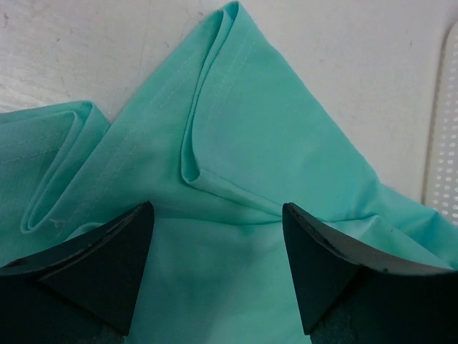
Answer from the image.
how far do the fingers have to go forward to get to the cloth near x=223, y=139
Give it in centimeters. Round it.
approx. 5 centimeters
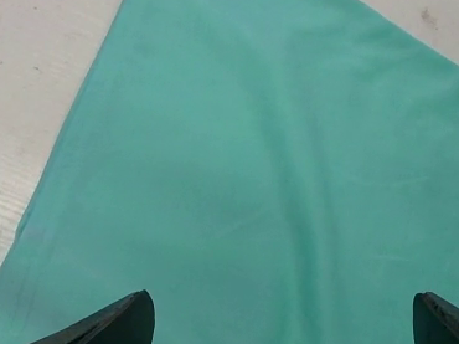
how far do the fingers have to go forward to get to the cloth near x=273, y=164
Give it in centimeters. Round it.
approx. 16 centimeters
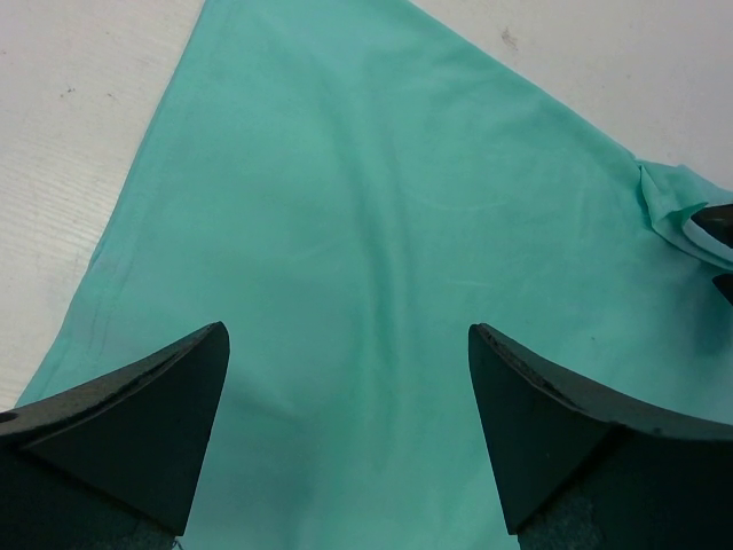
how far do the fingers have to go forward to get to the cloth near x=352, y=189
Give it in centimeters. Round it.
approx. 15 centimeters
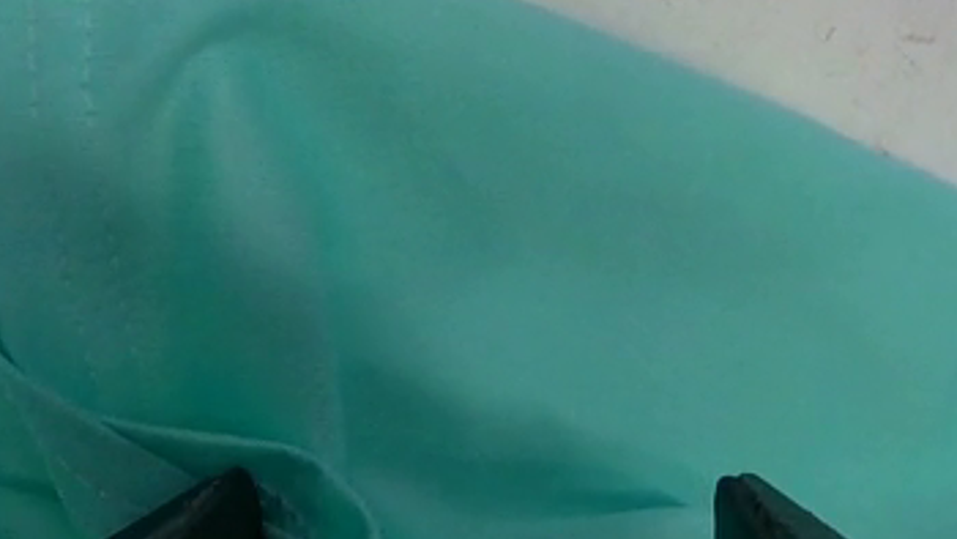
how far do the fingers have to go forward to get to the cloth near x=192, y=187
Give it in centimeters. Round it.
approx. 4 centimeters
